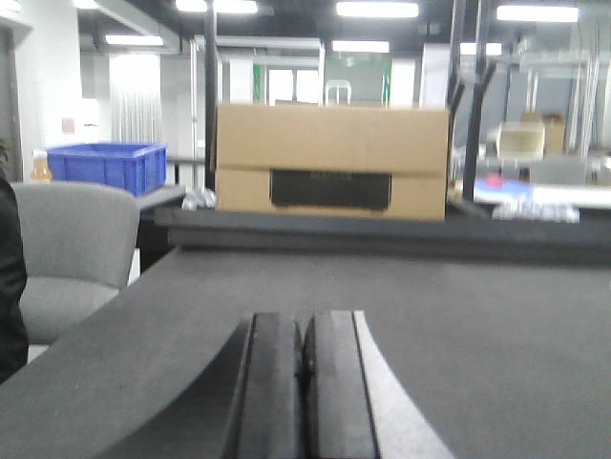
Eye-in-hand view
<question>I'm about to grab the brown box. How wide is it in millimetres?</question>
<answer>217 mm</answer>
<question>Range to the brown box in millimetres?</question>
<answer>940 mm</answer>
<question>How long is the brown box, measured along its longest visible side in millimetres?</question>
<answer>459 mm</answer>
